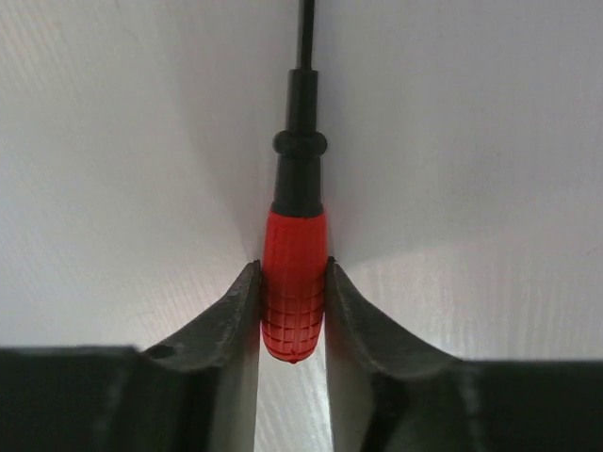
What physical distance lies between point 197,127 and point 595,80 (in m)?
0.126

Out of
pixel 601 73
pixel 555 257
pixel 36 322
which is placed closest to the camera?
pixel 601 73

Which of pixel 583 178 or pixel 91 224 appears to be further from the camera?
pixel 91 224

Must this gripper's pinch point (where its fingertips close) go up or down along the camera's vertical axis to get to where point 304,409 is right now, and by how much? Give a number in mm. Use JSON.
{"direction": "down", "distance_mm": 70}

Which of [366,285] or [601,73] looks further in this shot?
[366,285]

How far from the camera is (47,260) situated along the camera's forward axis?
0.167 meters

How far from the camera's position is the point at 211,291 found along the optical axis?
16.6 centimetres

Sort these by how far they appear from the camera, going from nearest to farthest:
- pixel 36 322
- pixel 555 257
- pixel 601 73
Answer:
pixel 601 73 < pixel 555 257 < pixel 36 322

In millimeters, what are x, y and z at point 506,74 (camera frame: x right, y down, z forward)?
(63, -46, 124)

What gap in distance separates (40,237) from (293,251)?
108mm

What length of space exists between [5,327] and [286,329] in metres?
0.140

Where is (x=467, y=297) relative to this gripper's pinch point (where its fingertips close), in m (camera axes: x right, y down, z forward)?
(0.067, 0.012, 0.009)

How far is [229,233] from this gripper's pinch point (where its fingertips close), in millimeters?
29

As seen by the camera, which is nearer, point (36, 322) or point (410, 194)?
point (410, 194)

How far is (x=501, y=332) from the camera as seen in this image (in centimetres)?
16.4

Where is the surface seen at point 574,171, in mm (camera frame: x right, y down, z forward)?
(91, -18, 135)

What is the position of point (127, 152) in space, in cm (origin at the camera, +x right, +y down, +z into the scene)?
(-6.2, -2.6, 14.4)

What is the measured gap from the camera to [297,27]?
0.401 feet

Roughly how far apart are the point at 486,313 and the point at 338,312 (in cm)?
9.1

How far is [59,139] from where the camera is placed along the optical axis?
0.471 feet

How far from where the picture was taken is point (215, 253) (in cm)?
15.9

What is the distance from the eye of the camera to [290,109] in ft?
0.401

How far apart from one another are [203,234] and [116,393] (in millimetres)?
124

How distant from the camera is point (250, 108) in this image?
0.134 meters

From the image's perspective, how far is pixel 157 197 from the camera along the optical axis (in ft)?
0.493

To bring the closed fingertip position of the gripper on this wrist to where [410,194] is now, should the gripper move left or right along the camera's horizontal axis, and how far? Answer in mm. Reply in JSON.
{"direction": "right", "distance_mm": 40}

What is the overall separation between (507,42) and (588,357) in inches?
5.13
